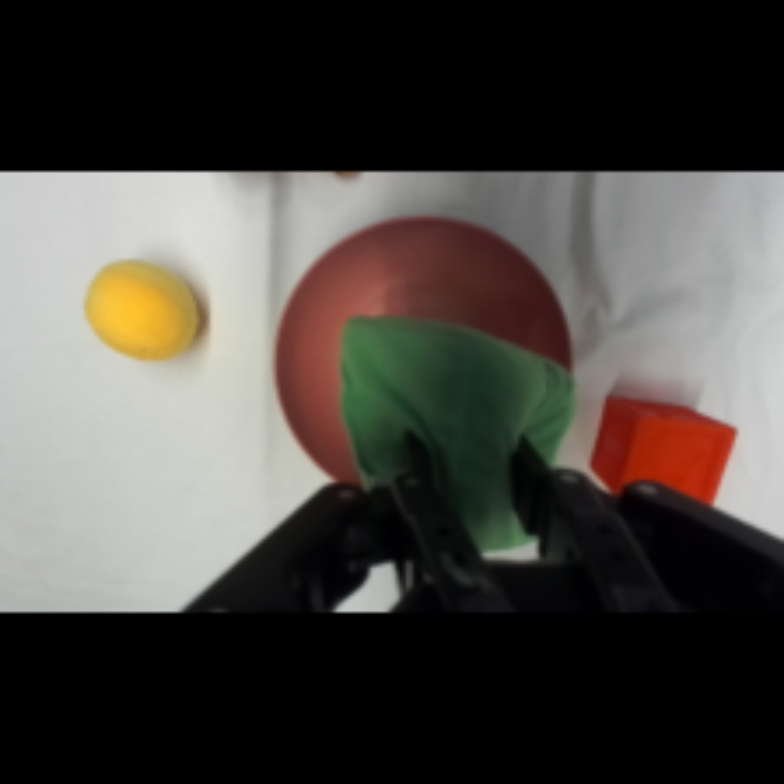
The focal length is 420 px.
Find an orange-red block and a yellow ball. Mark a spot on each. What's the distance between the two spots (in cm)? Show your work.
Orange-red block: pixel (663, 446), depth: about 25.2 cm
Yellow ball: pixel (145, 309), depth: about 26.9 cm
Difference in the image plane: about 33.0 cm
Depth difference = 26.9 - 25.2 = 1.7 cm
Straight-line distance = sqrt(difference in the image plane^2 + depth difference^2) = sqrt(33.0^2 + 1.7^2) = 33.0 cm
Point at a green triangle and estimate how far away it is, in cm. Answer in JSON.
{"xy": [460, 418], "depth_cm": 14.6}
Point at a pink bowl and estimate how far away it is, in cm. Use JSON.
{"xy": [386, 288], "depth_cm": 29.3}
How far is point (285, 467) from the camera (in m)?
0.341
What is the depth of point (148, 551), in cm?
37.3
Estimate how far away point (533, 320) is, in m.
0.259
